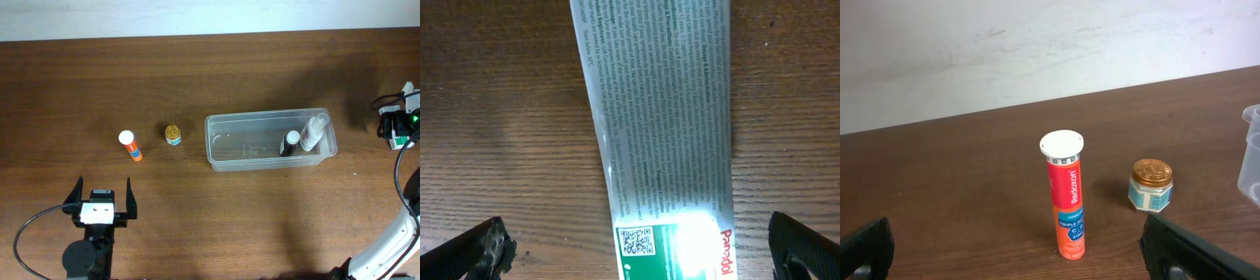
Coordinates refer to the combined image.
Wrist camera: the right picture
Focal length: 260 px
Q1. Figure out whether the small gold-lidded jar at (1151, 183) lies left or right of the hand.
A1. Right.

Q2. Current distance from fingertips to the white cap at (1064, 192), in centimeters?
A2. Roughly 12.0 centimeters.

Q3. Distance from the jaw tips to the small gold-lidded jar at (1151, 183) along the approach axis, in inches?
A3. Roughly 6.0 inches.

